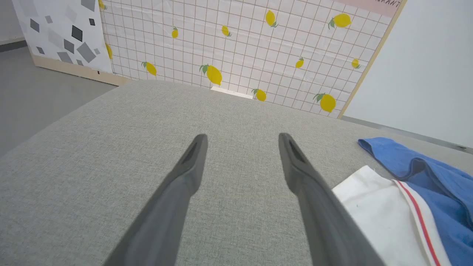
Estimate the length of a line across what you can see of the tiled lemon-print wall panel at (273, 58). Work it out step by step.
Actual size ≈ 123.6 cm
Endpoints: (112, 58), (373, 58)
Apparent size = 373 − 112 = 261 px
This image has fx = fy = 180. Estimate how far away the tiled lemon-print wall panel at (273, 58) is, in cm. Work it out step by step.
Distance = focal length × actual size ÷ apparent size = 180 × 123.6 ÷ 261 = 85.2 cm
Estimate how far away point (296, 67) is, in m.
0.804
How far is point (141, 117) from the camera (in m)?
0.280
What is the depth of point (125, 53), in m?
0.885
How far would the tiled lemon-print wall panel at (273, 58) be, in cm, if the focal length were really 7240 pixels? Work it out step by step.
Distance = focal length × actual size ÷ apparent size = 7240 × 123.6 ÷ 261 = 3428.6 cm
